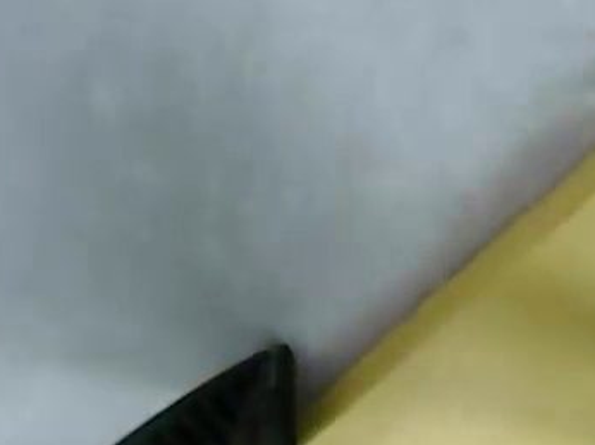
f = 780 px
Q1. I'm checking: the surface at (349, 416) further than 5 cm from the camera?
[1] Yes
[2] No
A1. 1

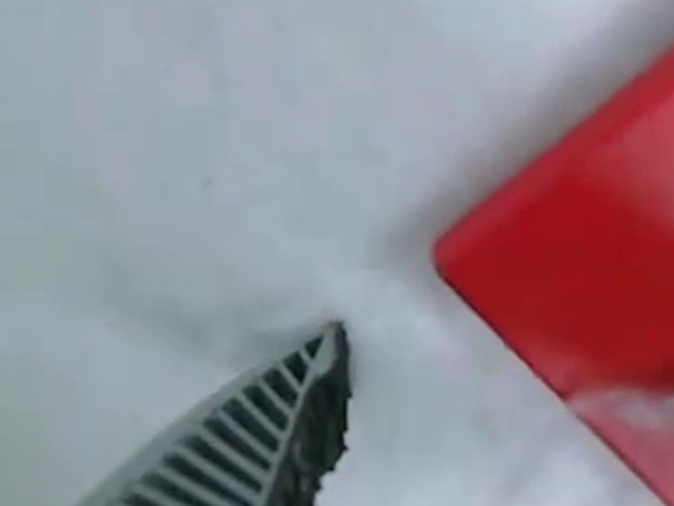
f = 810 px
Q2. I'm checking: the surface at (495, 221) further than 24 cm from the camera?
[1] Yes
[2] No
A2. 2

